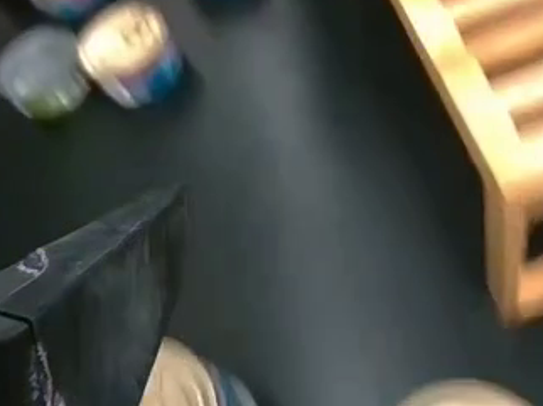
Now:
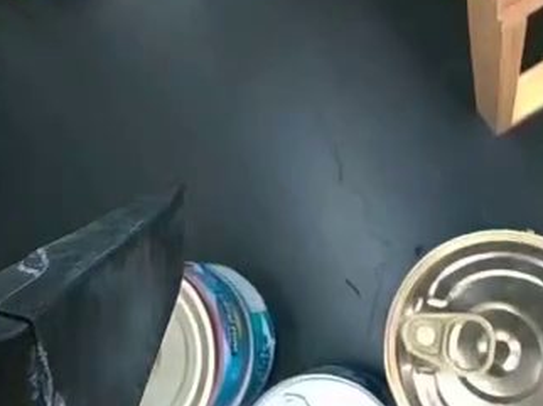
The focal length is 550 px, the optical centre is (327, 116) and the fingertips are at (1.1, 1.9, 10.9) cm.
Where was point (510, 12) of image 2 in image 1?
[513, 211]
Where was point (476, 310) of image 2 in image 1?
out of view
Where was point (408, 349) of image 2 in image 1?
out of view
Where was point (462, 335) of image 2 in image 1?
out of view
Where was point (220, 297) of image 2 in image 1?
[227, 397]
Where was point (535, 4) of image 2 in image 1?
[532, 209]
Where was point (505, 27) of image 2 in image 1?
[509, 223]
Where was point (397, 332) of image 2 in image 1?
out of view
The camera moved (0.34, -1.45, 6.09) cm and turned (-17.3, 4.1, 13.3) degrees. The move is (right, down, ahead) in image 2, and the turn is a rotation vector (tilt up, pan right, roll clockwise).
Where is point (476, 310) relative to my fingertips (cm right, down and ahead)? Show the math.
Same point in image 1: out of view, so can't triangulate
Depth ~ 19.2 cm
Right of the camera = (x - centre x) * depth / focal length = (476 - 327) * 19.2 / 550 = 5.2 cm
Down from the camera = (y - centre y) * depth / focal length = (310 - 116) * 19.2 / 550 = 6.8 cm
Offset = (right, down, depth) - fingertips = (5.2, 6.8, 19.2) - (1.1, 1.9, 10.9) = (4.1, 4.9, 8.3) cm
Would closing now pinch that exact spot? no
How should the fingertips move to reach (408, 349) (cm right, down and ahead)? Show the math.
Same point in image 1: out of view, so can't triangulate
Depth ~ 19.5 cm
Right of the camera = (x - centre x) * depth / focal length = (408 - 327) * 19.5 / 550 = 2.9 cm
Down from the camera = (y - centre y) * depth / focal length = (349 - 116) * 19.5 / 550 = 8.3 cm
Offset = (right, down, depth) - fingertips = (2.9, 8.3, 19.5) - (1.1, 1.9, 10.9) = (1.8, 6.4, 8.6) cm
Would closing now pinch that exact spot? no
